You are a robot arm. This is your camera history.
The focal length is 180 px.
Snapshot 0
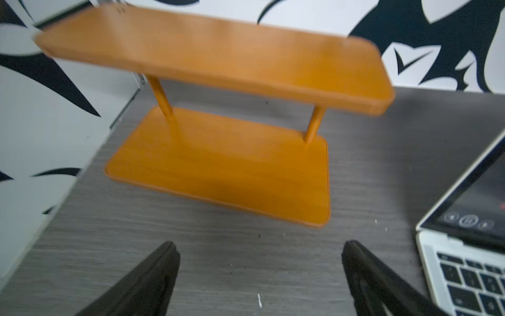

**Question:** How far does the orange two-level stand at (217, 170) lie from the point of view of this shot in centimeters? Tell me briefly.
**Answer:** About 23.2 centimetres.

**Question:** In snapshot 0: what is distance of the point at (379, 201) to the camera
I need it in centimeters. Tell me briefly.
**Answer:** Approximately 22.9 centimetres.

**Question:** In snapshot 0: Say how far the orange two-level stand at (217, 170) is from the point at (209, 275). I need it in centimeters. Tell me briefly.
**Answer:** Around 10.9 centimetres.

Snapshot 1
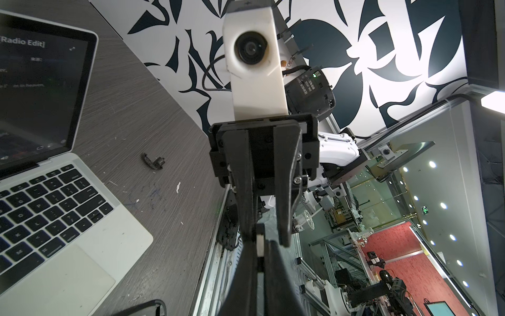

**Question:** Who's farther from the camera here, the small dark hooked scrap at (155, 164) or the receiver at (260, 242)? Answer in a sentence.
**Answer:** It's the small dark hooked scrap.

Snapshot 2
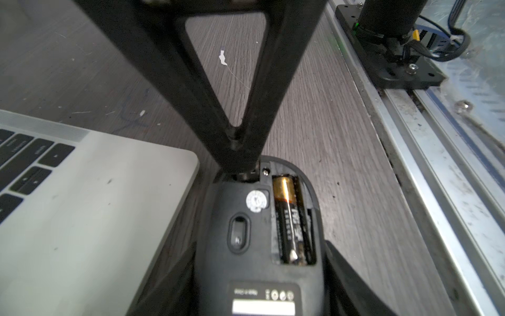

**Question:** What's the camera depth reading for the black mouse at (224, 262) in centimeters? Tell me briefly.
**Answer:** Looks like 7.0 centimetres.

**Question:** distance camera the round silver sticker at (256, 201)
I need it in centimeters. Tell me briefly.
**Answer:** Approximately 8.3 centimetres.

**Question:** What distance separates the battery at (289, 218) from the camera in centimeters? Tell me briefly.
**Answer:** 8.0 centimetres or so.

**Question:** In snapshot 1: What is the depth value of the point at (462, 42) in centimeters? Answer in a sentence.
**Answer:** It's roughly 61.1 centimetres from the lens.

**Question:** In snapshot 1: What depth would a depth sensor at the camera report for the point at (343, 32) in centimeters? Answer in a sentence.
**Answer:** The depth is 61.3 centimetres.

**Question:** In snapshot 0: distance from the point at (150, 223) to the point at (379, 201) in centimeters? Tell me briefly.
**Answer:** 28.1 centimetres

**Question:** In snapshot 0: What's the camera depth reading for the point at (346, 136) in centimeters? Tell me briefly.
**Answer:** Roughly 29.5 centimetres from the viewpoint.

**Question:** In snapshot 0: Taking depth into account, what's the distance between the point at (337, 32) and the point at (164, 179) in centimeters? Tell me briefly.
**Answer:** Estimated: 40.1 centimetres.

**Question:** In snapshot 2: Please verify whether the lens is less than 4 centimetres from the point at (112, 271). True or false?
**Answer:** False

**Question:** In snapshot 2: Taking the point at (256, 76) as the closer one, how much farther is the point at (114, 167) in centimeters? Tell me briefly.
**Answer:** Around 6.2 centimetres, I think.

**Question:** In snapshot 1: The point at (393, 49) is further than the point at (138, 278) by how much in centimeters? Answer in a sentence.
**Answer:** The gap is 31.3 centimetres.

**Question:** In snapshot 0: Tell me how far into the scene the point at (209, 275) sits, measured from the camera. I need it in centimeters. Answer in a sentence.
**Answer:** The point at (209, 275) sits about 17.5 centimetres away.

